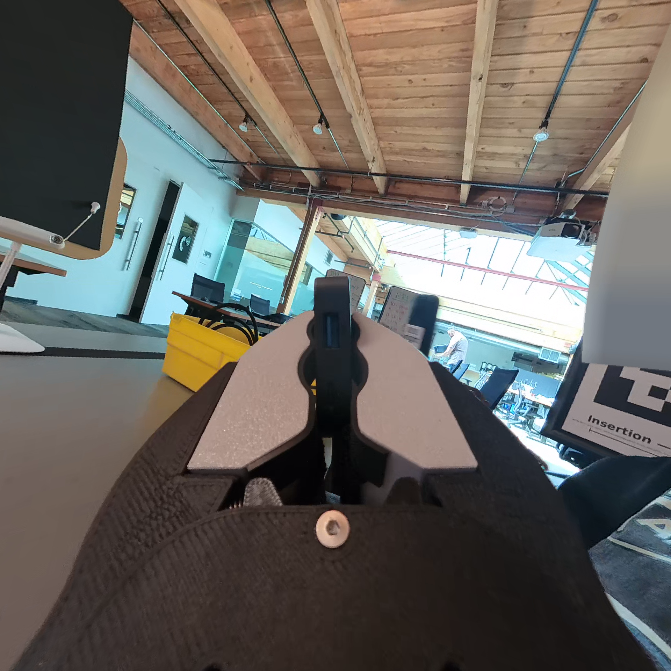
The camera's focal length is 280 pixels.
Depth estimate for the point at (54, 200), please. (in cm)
40 cm

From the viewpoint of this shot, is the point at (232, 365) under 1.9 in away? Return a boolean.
false

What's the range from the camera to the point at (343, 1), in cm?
231 cm

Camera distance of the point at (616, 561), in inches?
7 in

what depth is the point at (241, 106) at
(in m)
3.94 m

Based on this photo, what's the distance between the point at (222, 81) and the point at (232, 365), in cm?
498 cm

